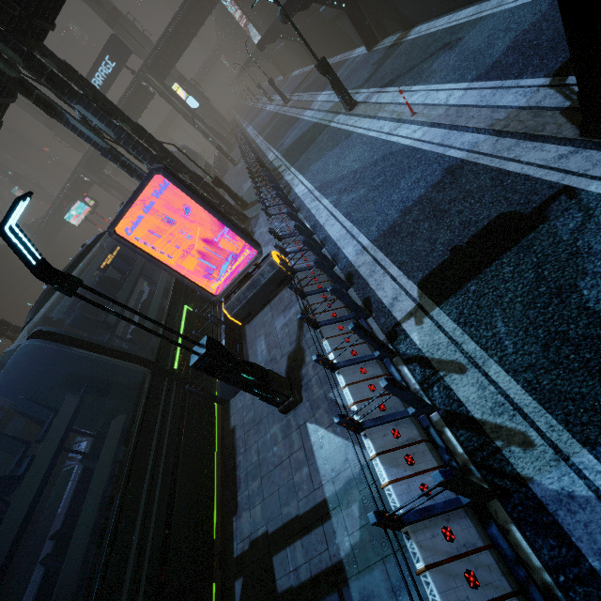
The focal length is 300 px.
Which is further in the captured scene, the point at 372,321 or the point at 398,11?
the point at 398,11

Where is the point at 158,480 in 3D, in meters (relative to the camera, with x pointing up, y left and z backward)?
(-3.65, 2.89, -6.10)

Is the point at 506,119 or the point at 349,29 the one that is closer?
the point at 506,119

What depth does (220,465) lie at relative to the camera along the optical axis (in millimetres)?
8820

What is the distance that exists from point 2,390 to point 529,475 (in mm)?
10254

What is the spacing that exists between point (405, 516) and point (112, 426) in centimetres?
595

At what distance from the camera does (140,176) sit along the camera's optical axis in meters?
12.4

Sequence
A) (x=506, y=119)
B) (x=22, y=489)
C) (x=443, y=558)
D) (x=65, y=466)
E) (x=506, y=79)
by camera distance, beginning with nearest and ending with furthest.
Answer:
1. (x=443, y=558)
2. (x=22, y=489)
3. (x=506, y=119)
4. (x=506, y=79)
5. (x=65, y=466)

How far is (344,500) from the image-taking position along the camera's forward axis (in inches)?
188

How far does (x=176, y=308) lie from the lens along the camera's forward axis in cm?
1058

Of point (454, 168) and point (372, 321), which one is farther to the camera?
point (454, 168)

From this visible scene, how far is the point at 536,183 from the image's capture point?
17.6ft

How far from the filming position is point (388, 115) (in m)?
11.3

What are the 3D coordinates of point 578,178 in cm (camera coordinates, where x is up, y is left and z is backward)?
(197, -451, -487)

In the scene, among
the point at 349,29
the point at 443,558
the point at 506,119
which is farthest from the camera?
the point at 349,29

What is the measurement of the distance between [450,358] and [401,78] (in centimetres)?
1267

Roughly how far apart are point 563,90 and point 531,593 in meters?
8.30

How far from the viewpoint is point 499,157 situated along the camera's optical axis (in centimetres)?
632

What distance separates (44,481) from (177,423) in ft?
8.27

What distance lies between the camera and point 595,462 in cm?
314

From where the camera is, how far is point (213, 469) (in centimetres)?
748

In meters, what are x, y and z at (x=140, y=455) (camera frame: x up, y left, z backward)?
(-3.19, 3.28, -6.16)

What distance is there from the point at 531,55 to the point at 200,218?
12308mm
